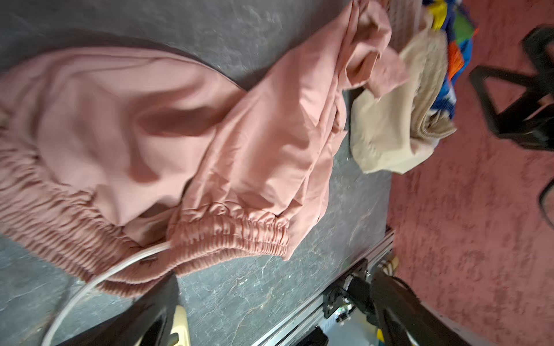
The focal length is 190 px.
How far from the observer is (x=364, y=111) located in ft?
1.254

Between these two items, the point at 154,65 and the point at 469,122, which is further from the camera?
the point at 469,122

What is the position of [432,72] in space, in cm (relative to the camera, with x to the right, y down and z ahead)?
(31.9, -18.6, 39.2)

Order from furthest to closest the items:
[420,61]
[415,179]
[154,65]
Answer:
[415,179] > [420,61] > [154,65]

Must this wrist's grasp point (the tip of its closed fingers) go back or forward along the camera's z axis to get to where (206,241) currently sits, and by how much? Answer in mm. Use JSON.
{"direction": "forward", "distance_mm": 64}

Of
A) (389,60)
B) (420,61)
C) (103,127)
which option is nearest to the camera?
(103,127)

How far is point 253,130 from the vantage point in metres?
0.225

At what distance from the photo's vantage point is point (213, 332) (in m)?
0.271

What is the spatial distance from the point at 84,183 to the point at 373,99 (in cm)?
41.8

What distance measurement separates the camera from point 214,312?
26.8cm

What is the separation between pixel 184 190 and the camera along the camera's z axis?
0.176 meters

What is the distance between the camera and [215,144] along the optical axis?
0.642ft

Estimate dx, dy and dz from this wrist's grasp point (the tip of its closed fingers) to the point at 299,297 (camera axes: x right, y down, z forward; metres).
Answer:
(0.050, 0.186, 0.297)

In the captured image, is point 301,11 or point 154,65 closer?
point 154,65

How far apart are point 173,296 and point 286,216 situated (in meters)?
0.139

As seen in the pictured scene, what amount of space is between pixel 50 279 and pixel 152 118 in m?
0.151

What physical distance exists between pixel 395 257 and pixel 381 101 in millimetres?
538

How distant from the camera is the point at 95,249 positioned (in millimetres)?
157

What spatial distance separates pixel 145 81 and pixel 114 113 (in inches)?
1.49

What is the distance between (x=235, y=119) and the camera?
210 millimetres

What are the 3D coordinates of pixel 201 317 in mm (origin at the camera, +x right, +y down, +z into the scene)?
(-97, 180, 257)

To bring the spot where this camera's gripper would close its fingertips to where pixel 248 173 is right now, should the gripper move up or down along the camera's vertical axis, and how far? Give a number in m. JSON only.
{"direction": "up", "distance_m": 0.049}

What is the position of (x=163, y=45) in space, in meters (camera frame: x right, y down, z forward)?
(-0.109, -0.116, 0.191)

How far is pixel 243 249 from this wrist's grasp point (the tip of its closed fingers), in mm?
82

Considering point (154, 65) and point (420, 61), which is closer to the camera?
point (154, 65)

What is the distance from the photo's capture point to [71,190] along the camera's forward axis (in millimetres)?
148

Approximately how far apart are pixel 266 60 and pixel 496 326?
859 mm
